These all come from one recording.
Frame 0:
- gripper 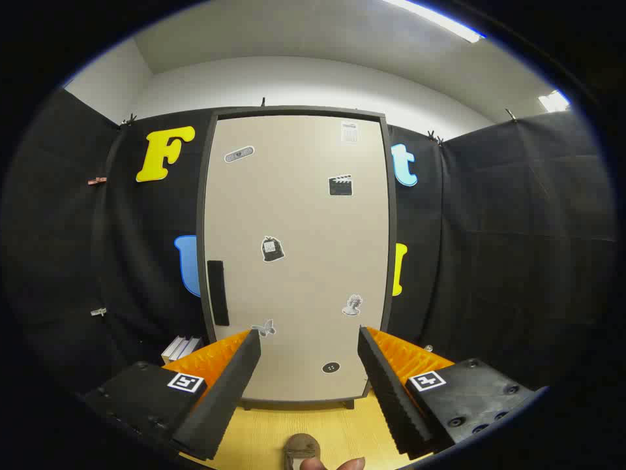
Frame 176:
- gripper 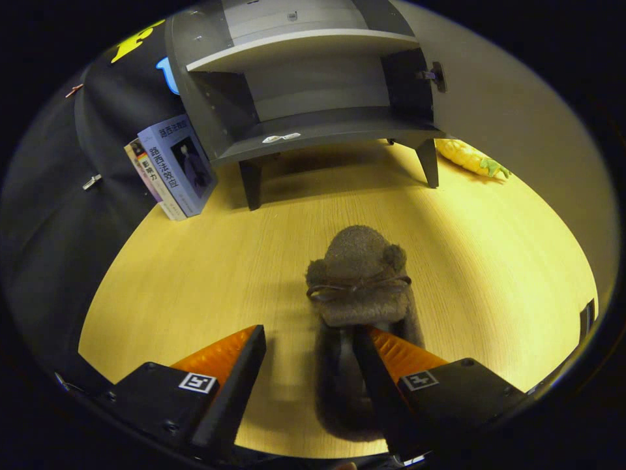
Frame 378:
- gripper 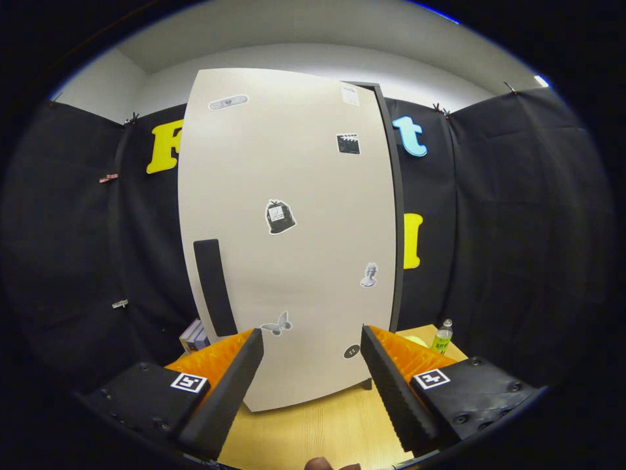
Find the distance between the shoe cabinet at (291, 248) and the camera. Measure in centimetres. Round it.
About 28 cm.

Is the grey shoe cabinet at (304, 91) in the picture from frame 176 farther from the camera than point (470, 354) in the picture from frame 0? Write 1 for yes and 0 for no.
0

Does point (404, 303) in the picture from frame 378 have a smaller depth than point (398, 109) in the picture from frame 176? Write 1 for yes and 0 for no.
0

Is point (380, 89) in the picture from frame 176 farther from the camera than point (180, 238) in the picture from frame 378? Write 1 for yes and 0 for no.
0

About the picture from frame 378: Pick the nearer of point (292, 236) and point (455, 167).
Point (292, 236).

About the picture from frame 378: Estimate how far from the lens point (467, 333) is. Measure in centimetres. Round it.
About 76 cm.

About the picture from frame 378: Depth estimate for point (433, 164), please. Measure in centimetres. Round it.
About 84 cm.

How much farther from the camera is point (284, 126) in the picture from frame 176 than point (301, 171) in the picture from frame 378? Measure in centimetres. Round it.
6 cm.

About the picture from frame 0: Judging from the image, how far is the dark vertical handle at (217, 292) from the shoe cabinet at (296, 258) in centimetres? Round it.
About 15 cm.

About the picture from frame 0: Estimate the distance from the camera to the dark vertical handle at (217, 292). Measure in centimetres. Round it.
About 33 cm.

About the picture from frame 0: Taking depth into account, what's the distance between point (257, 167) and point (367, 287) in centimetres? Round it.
About 30 cm.

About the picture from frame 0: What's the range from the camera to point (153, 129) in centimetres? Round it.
About 66 cm.

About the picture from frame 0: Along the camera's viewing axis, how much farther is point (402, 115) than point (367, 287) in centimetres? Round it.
About 61 cm.

